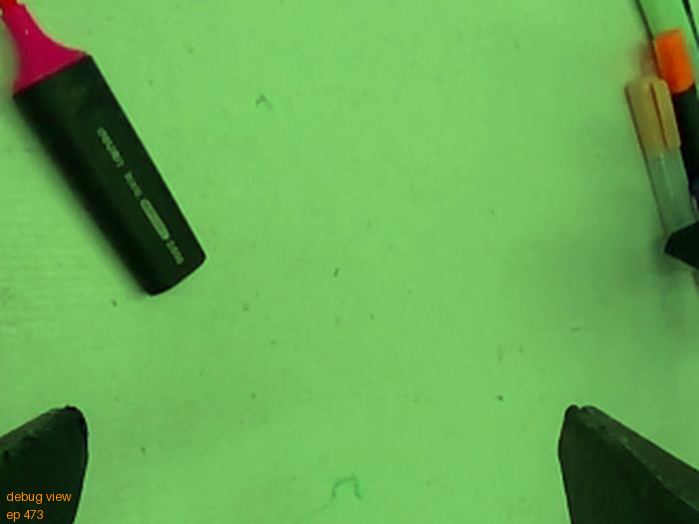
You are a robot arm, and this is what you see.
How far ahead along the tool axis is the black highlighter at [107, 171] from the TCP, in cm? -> approximately 11.0 centimeters
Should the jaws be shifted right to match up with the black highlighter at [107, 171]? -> no
